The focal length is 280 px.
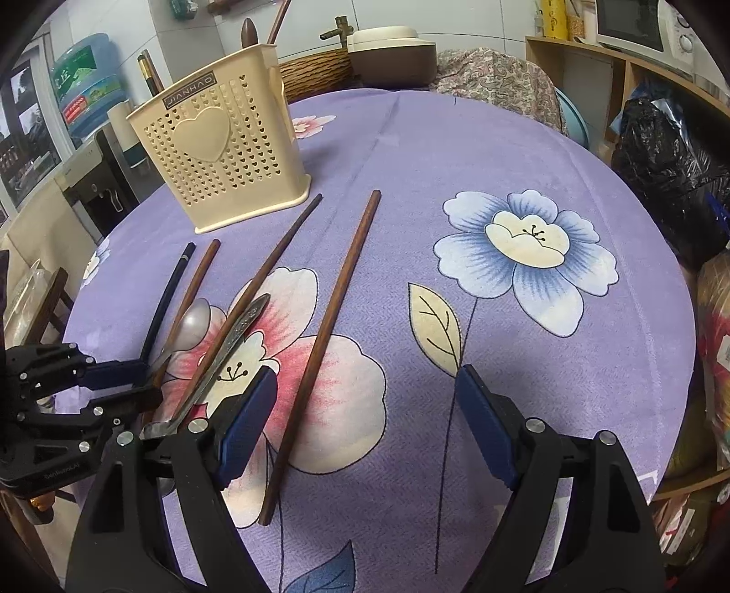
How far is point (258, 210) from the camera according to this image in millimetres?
253

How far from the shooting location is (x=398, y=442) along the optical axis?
11.3 cm

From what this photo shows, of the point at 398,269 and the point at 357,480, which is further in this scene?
the point at 398,269

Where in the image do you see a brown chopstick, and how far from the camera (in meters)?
(322, 337), 0.153 meters

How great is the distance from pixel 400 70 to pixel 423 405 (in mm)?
745

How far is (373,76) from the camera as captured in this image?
1.876 ft

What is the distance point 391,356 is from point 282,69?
0.83 meters

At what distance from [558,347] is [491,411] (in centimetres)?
7.6

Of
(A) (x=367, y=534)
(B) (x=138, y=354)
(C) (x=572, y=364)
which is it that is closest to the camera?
(A) (x=367, y=534)

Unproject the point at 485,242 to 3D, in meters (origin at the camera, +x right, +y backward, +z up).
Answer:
(0.083, -0.179, 0.036)

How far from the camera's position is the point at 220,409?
0.269ft

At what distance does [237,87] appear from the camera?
15.4 cm

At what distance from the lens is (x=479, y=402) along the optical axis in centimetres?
8.9

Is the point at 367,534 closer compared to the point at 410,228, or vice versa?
the point at 367,534

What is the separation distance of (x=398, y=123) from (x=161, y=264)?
359mm

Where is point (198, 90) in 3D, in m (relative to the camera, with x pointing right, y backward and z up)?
(-0.131, -0.147, 0.161)

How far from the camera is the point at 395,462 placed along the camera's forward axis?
10.7cm

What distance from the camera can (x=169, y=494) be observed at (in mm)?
101
